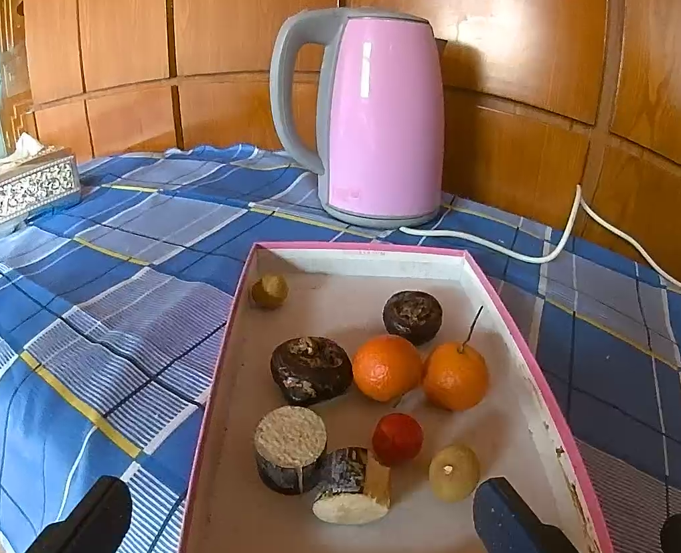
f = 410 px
Of the point at <394, 233> and the pale yellow fruit located at <454, 472>, the more distant from the viewpoint is the point at <394, 233>.
For the pink electric kettle located at <375, 119> versus the small red fruit located at <397, 438>, the deeper object is the pink electric kettle.
The pink-rimmed shallow tray located at <505, 362> has a depth from the camera of 0.262 m.
Measured from the camera, the patterned tissue box located at <27, 193> is 0.489 m away.
